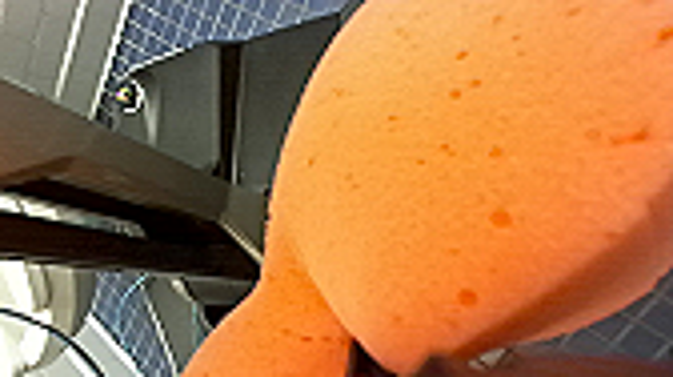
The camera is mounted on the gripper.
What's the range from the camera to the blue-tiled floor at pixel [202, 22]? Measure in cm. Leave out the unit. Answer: 85.9
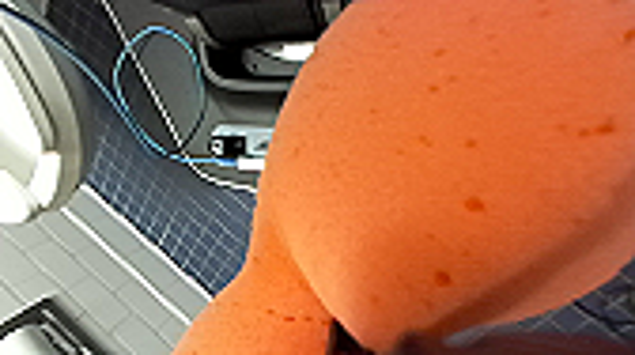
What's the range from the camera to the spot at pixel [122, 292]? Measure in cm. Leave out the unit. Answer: 91.1
